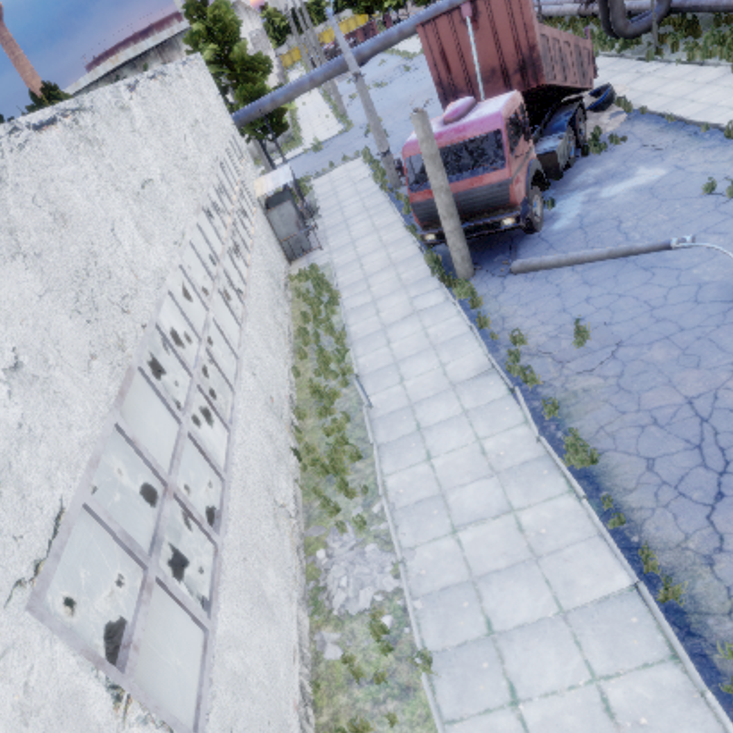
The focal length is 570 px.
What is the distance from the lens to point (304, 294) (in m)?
19.9

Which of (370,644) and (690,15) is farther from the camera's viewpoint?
(690,15)

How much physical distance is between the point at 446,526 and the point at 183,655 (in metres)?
5.15

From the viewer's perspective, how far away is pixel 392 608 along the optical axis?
8.79 meters

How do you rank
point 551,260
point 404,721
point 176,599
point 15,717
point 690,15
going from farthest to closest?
point 690,15, point 551,260, point 404,721, point 176,599, point 15,717

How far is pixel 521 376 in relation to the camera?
1203cm

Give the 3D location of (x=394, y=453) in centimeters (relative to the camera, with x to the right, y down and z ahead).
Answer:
(54, 185, 1189)

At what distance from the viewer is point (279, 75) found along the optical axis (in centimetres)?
6870

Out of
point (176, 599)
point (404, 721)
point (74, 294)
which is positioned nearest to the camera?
point (176, 599)

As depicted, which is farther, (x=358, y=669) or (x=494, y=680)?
(x=358, y=669)

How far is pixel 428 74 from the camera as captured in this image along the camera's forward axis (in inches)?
1839

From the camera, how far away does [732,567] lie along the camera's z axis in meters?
7.56

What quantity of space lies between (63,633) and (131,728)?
101cm

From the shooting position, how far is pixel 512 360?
12402 millimetres

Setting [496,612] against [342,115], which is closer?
[496,612]

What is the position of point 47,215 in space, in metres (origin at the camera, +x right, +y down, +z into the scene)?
(-3.72, -1.73, 6.58)

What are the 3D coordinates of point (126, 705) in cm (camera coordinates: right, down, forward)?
(-199, 281, 432)

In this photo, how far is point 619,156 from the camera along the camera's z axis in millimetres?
19689

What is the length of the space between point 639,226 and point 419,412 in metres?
7.83

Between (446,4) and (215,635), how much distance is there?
2661cm

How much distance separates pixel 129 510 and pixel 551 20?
41.5 metres

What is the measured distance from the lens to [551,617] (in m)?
7.81

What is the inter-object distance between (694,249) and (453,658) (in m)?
10.8
